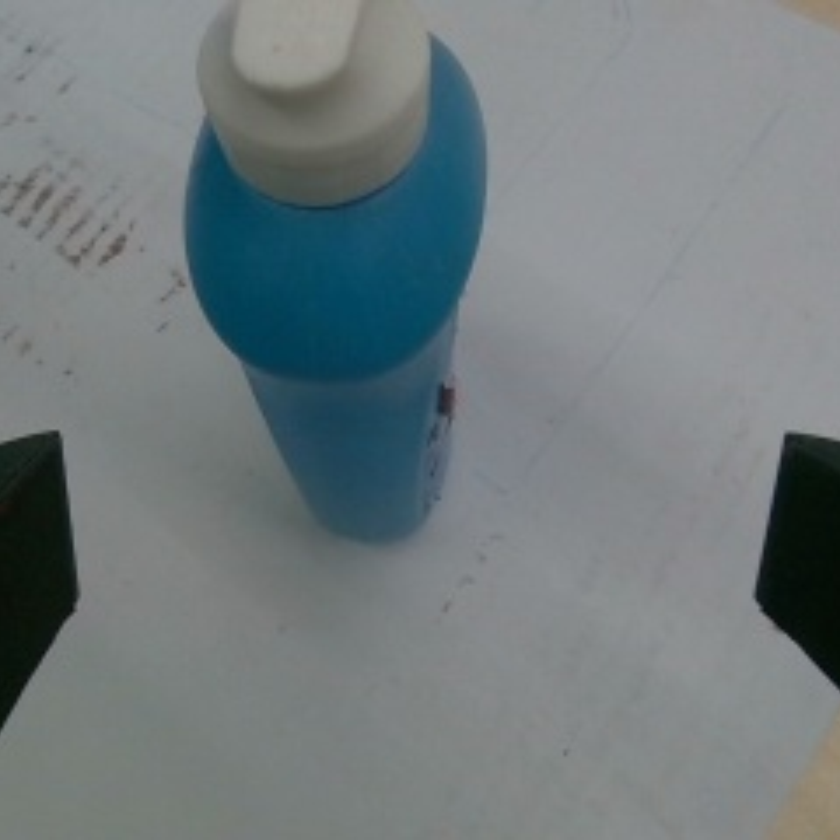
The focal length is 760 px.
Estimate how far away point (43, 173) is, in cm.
33.7
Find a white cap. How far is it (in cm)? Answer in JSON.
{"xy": [313, 64], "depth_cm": 9.2}
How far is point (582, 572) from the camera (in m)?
0.26
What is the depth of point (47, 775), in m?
0.25
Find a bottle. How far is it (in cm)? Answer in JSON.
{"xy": [341, 152], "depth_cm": 10.0}
